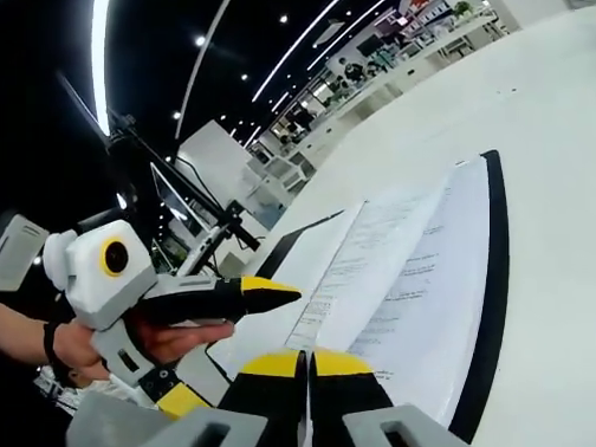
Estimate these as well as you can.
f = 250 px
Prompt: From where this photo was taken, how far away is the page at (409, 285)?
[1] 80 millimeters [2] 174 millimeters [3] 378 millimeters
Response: [2]

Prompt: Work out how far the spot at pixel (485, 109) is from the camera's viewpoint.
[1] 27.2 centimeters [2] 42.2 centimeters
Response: [1]

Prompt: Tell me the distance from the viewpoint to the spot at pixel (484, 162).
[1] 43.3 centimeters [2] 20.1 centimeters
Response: [2]

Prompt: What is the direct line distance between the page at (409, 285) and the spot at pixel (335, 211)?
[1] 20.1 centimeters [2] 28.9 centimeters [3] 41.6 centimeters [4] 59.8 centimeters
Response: [2]

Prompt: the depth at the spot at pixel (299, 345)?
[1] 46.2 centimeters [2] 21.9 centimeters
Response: [2]

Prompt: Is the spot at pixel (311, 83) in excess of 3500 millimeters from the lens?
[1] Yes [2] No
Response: [1]

